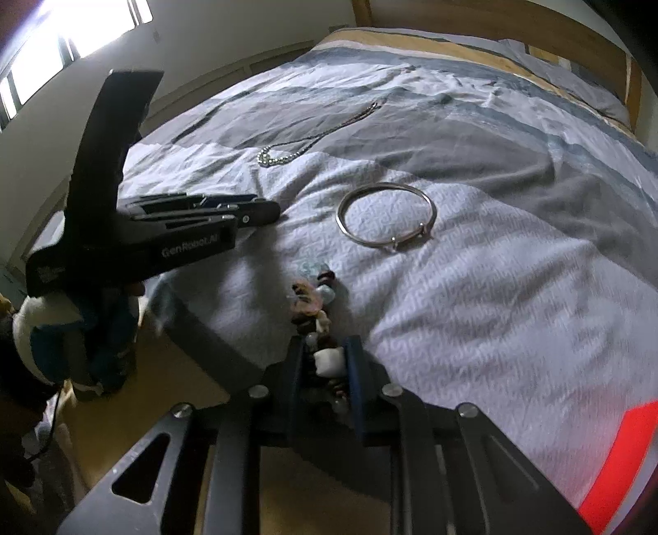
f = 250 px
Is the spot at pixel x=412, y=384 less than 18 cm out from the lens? Yes
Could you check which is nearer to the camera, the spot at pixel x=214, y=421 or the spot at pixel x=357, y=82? The spot at pixel x=214, y=421
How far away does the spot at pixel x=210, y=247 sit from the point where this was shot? Approx. 11.9 cm
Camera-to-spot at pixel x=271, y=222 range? Approx. 18.2 cm
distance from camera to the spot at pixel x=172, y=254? Approx. 10.1 cm
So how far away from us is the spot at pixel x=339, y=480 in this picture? Approx. 8.2 cm
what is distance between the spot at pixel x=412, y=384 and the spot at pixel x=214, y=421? Approx. 8.4 cm
